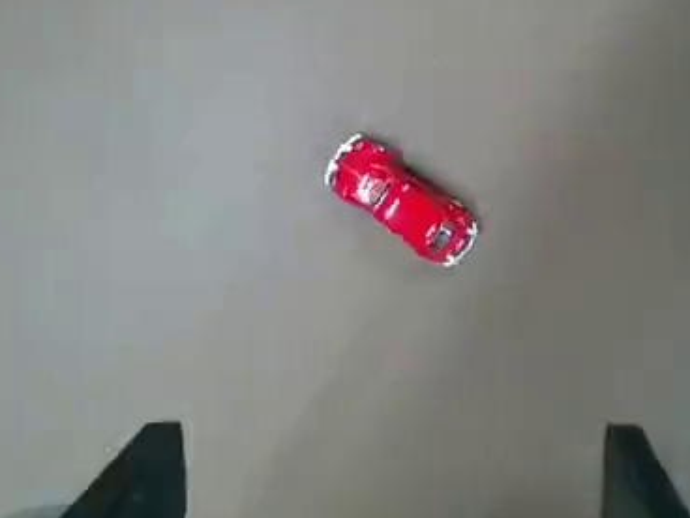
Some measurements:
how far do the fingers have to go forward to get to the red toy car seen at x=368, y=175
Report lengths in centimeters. ~36.1cm
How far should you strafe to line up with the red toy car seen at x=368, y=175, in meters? left 0.046m
